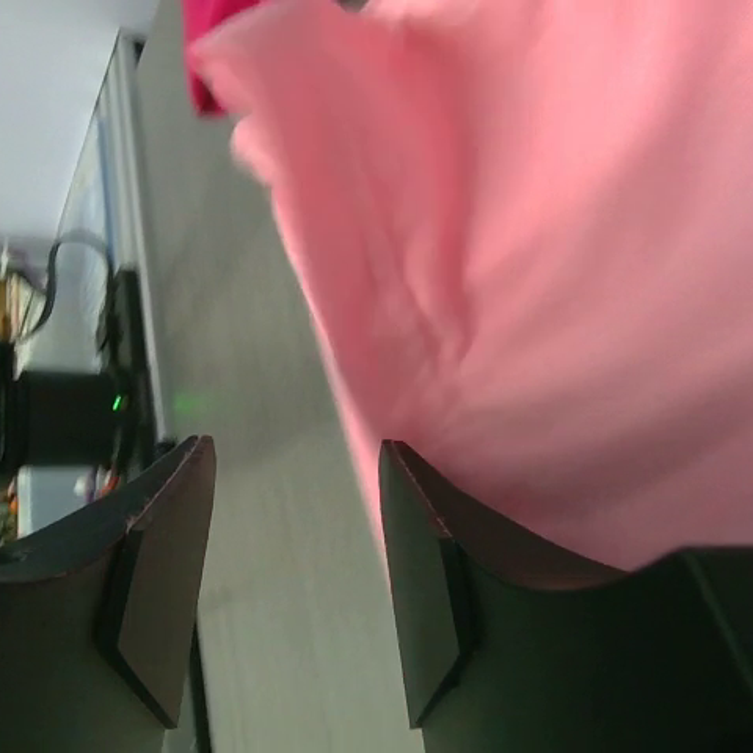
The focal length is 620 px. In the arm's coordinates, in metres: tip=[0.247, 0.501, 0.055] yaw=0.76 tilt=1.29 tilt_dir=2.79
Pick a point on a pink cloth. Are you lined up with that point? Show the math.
Pink cloth: pixel (538, 200)
Spot straight below the gripper: (406, 453)
Offset right in the picture ~ 0.051 m
Offset up in the picture ~ 0.054 m
Picture right, in the arm's axes = (cos(yaw), sin(yaw)) = (cos(0.76), sin(0.76)) = (0.725, 0.689)
Picture up, in the arm's axes = (-sin(yaw), cos(yaw)) = (-0.689, 0.725)
Move = offset right * picture right + offset up * picture up = 0.051 * (0.725, 0.689) + 0.054 * (-0.689, 0.725) = (0.000, 0.074) m
Target = tip + move = (0.247, 0.501) + (0.000, 0.074) = (0.247, 0.575) m
Distance to move = sqrt(0.000**2 + 0.074**2) = 0.074 m
Lined up (within 0.02 m)? 0.074 >= 0.02, so no
